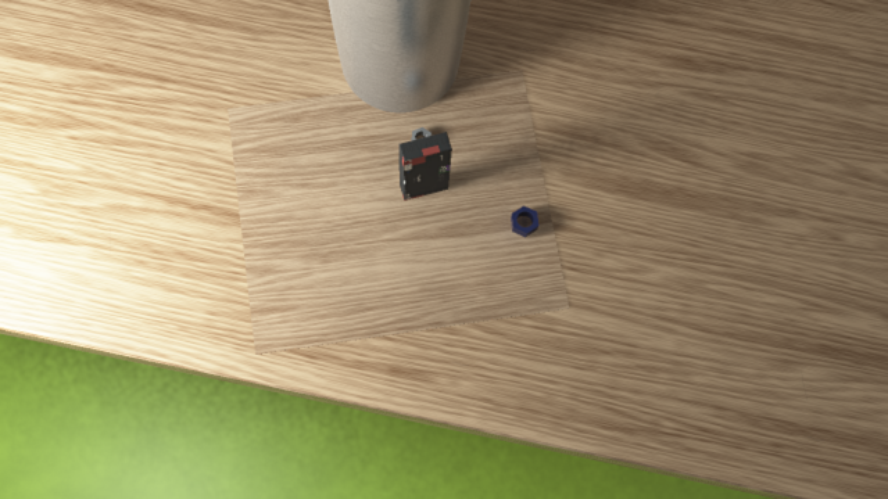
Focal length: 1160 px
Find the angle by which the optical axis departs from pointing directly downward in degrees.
18 deg
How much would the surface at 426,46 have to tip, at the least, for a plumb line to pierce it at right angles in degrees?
89 deg
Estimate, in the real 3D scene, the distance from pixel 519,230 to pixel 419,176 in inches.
4.6 inches
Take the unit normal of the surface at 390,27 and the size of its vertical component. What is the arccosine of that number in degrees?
89 deg
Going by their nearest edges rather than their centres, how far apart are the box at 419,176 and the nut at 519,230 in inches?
2.7 inches
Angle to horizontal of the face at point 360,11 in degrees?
89 deg
